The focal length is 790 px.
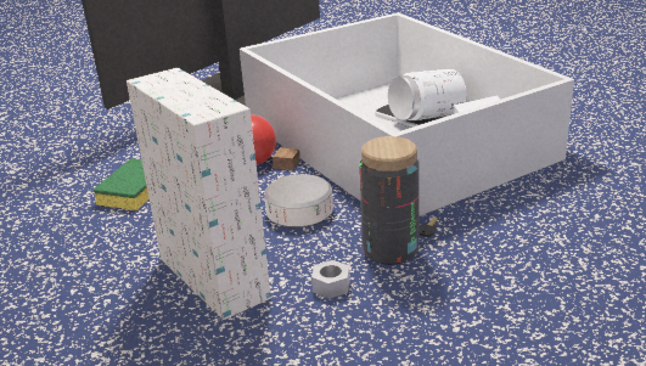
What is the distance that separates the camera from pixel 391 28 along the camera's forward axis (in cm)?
134.3

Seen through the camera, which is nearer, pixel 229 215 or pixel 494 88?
pixel 229 215

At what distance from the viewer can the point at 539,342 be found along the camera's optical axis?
0.757 meters

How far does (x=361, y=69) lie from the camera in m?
1.344

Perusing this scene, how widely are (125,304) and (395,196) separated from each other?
312mm

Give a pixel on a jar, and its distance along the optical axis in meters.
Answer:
[389,200], 0.845 meters

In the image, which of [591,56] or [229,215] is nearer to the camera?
[229,215]

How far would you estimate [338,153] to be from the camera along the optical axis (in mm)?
1040

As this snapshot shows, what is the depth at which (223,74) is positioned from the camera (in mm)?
1318

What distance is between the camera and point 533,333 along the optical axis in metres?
0.769

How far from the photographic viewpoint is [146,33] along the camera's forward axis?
1179 mm

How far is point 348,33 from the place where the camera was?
4.269 feet

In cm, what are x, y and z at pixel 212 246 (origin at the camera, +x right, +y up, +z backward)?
(-10.8, -6.2, -77.7)

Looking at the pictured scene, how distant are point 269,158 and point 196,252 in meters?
0.351

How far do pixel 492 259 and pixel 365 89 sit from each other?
1.801 feet

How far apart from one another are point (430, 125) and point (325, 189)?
15.5 centimetres

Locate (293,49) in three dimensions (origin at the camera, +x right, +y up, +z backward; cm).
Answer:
(-4.5, 21.1, -125.8)

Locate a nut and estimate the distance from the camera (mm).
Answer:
[331,279], 839 mm

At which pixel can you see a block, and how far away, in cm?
[286,158], 110.7 cm
